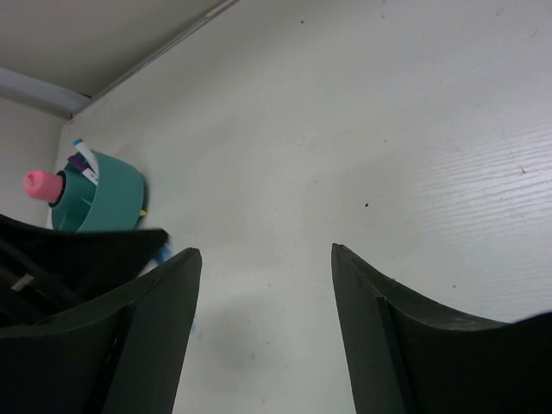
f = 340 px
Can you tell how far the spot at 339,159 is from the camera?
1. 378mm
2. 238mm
1
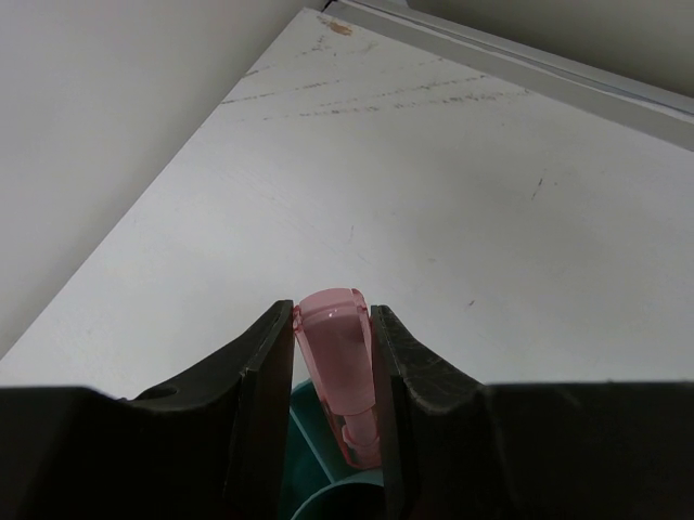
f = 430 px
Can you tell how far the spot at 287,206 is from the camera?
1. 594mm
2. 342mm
2
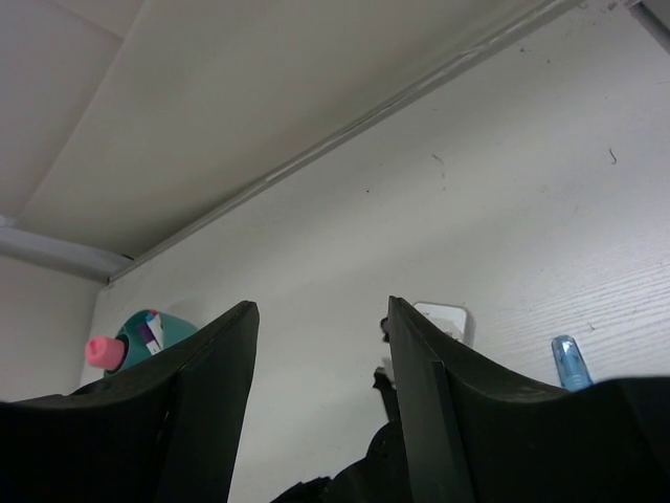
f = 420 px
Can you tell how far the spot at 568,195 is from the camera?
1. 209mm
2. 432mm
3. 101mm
2
